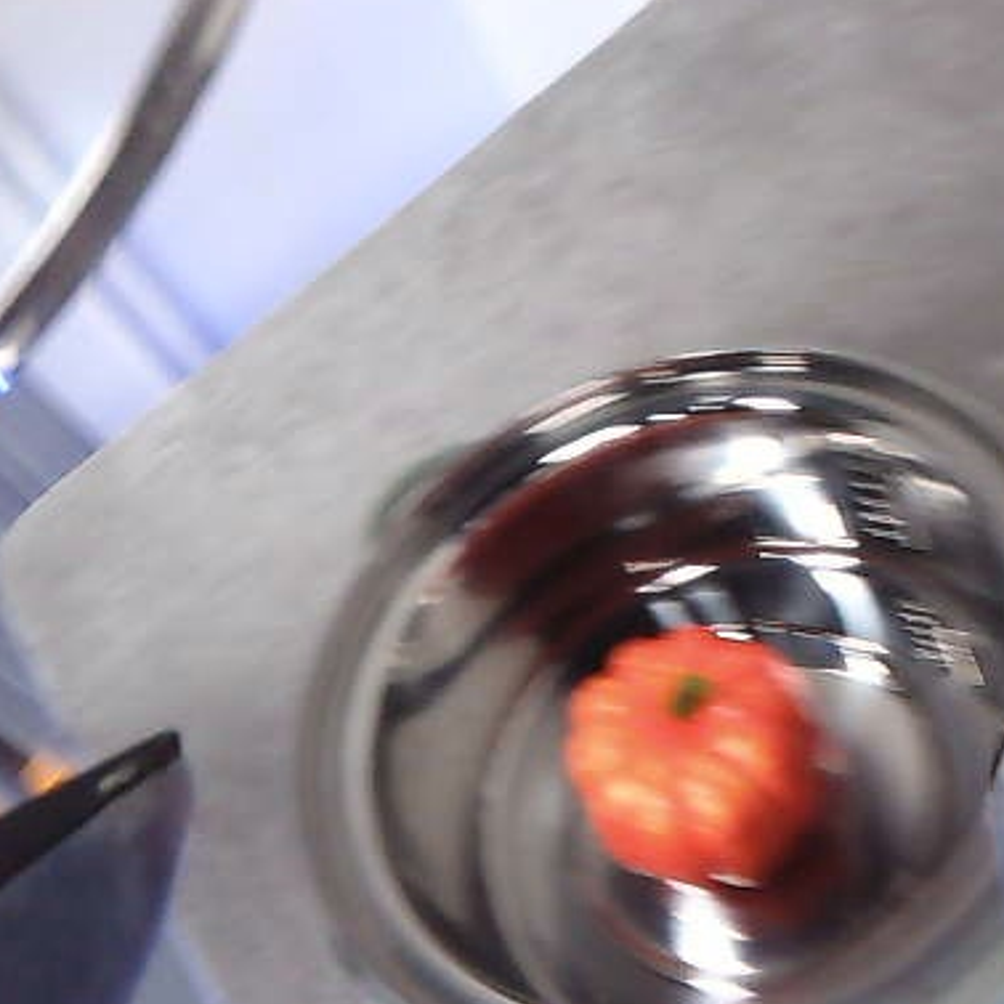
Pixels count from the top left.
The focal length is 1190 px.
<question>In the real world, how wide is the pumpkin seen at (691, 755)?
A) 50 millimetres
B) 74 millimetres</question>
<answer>B</answer>
